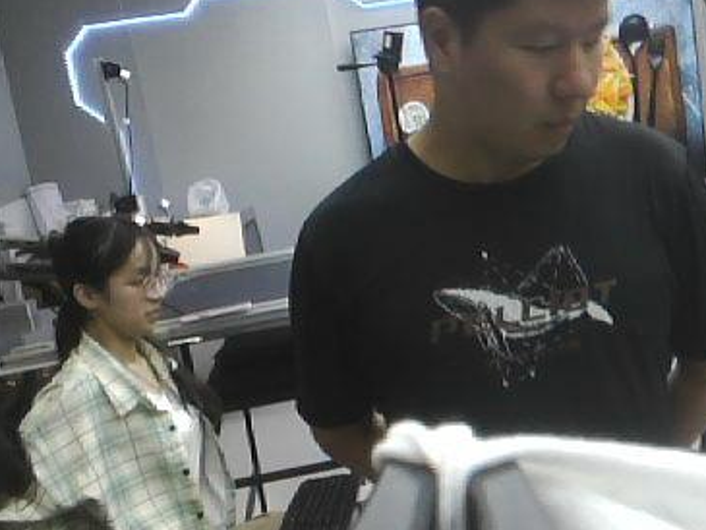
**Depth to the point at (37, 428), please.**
172.0cm

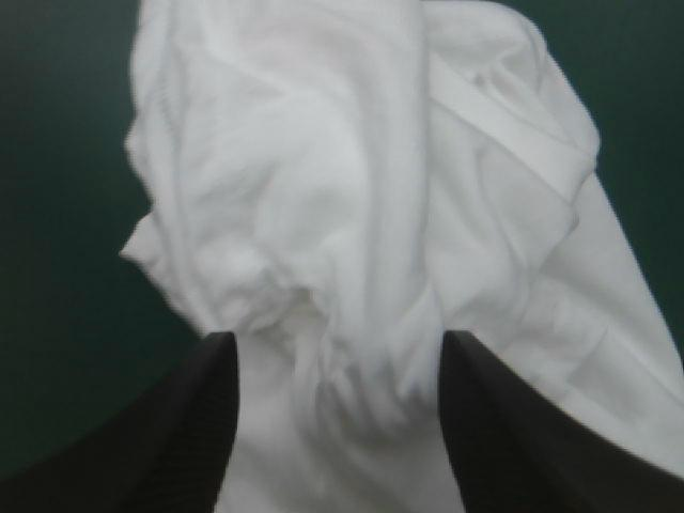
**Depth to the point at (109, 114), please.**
20.3cm

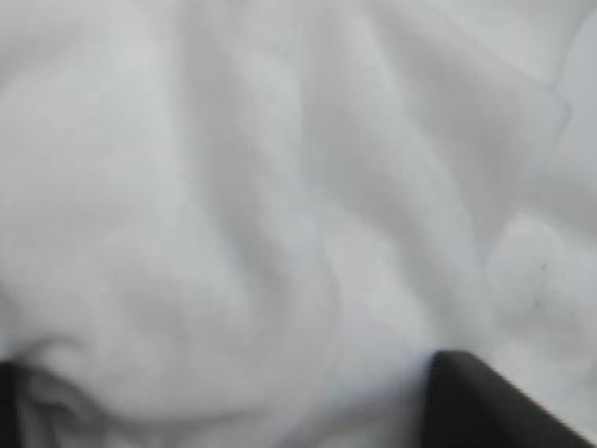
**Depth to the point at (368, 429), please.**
12.3cm

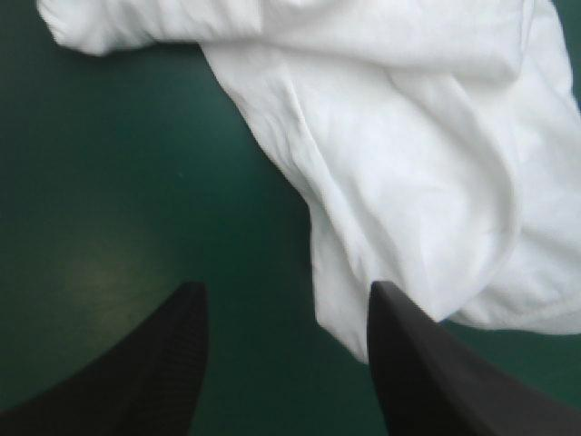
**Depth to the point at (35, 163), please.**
22.5cm

